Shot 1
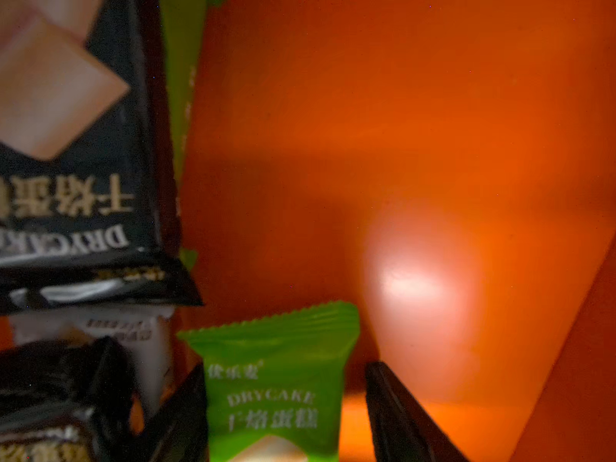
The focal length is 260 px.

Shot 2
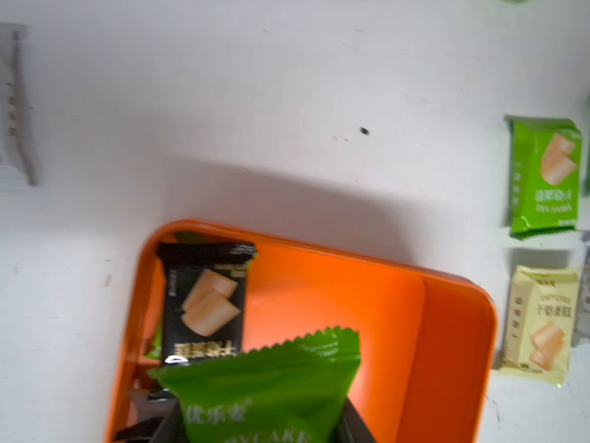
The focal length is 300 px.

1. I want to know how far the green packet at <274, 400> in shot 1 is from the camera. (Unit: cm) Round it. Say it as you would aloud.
eight centimetres
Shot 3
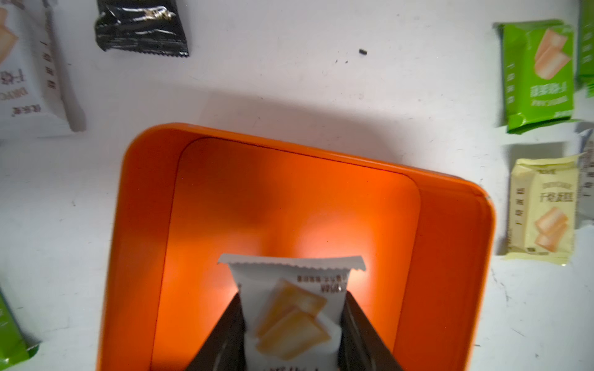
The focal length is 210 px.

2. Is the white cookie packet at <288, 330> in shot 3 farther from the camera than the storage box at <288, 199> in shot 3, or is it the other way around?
the storage box
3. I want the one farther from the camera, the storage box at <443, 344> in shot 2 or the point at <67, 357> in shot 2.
the storage box at <443, 344> in shot 2
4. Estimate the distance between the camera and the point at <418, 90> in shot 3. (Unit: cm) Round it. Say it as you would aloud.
sixteen centimetres
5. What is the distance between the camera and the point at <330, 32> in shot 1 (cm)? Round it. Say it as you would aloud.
seven centimetres
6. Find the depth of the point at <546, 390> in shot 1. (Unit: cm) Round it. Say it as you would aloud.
ten centimetres
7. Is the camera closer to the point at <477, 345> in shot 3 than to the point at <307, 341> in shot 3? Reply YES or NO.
NO
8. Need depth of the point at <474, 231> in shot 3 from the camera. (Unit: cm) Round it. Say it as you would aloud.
twelve centimetres
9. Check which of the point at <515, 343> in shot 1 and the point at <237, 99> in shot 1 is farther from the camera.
the point at <515, 343> in shot 1
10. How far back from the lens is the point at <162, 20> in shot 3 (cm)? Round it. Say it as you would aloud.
thirteen centimetres
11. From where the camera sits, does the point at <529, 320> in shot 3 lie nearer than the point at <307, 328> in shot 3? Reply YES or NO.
NO
